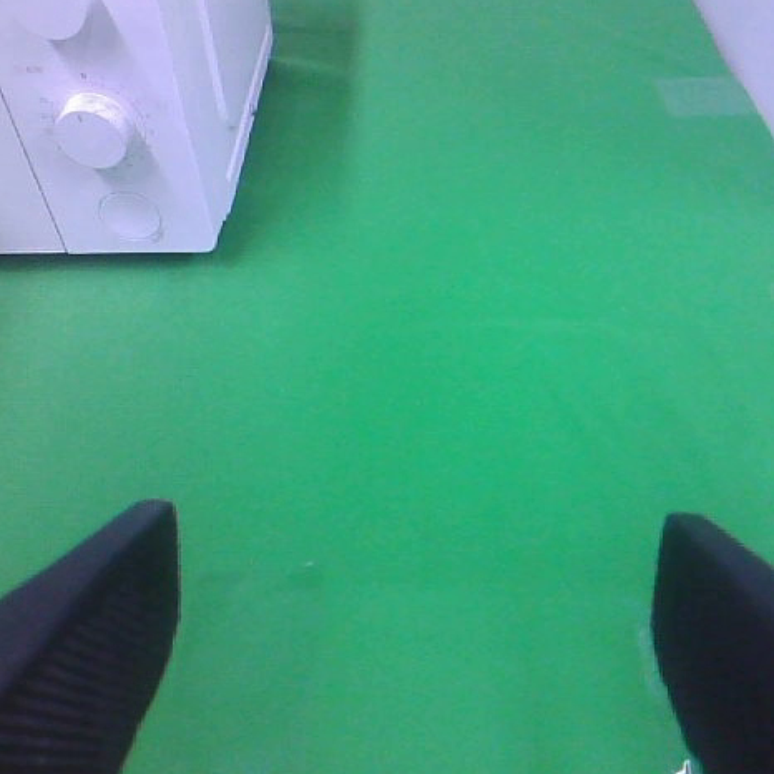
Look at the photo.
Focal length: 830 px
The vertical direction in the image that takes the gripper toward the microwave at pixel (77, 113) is up.
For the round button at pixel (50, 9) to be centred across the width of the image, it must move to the right.
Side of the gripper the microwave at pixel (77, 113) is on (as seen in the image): left
